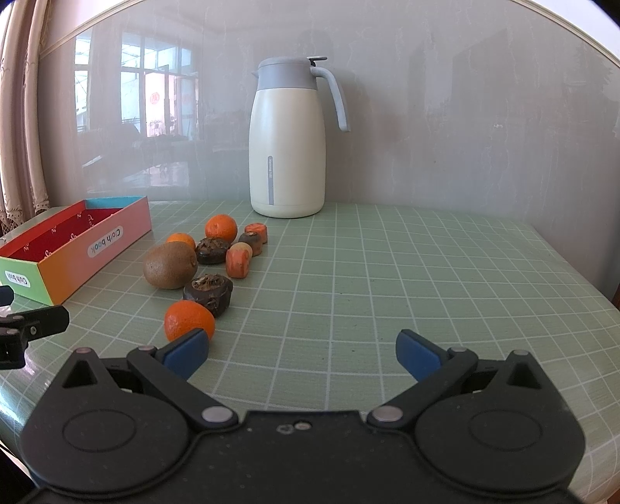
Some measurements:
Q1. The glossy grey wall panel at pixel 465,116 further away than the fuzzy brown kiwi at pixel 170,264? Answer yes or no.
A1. Yes.

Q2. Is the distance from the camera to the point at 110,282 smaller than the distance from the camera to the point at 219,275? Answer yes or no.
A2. No.

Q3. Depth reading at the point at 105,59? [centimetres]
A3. Approximately 45.7 cm.

